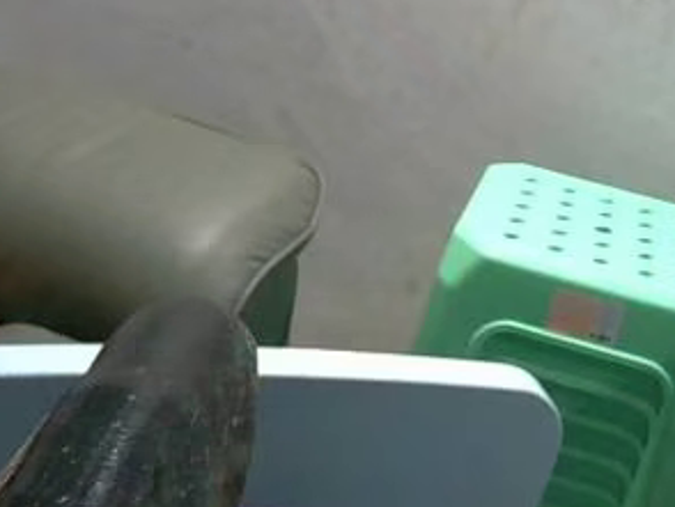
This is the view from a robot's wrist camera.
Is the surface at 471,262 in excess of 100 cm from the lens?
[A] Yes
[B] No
B
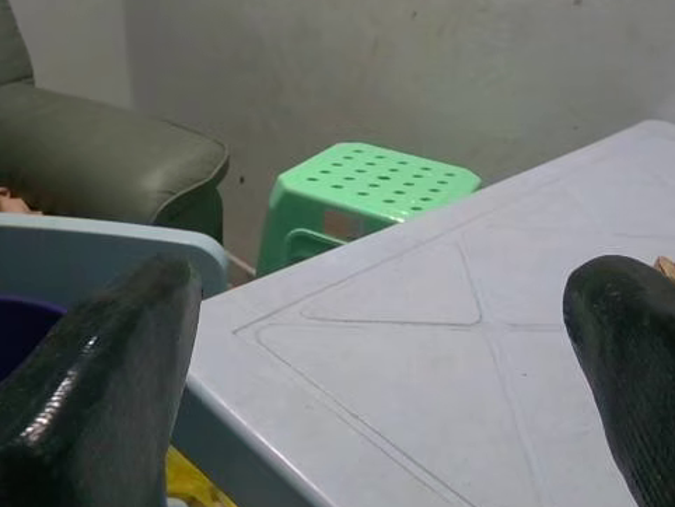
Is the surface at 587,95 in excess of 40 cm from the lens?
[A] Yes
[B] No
A
